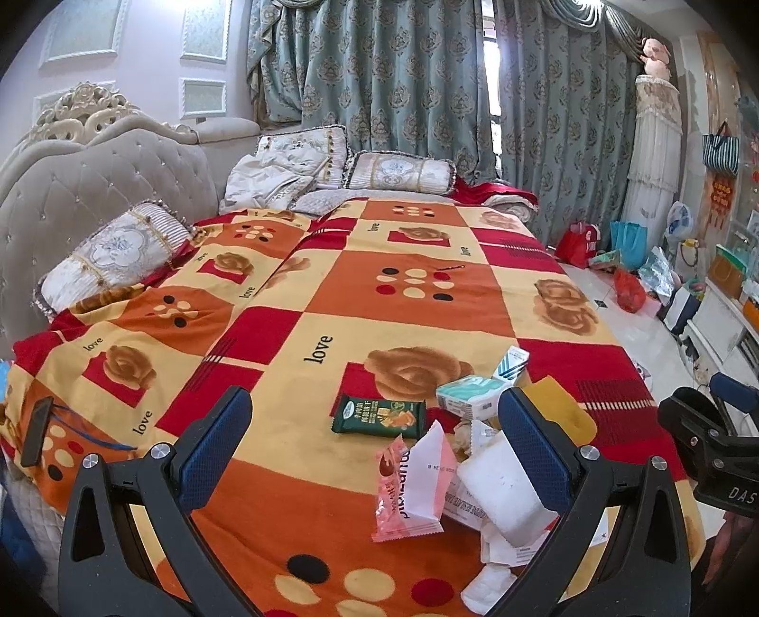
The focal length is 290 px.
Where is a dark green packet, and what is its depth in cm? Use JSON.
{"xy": [370, 416], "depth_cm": 28.4}
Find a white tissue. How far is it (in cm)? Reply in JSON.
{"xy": [494, 476], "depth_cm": 16.3}
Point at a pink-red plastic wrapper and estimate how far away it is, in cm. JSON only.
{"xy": [415, 478], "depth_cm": 18.3}
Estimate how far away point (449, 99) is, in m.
1.512
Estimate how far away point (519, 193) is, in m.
1.255
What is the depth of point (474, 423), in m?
0.230
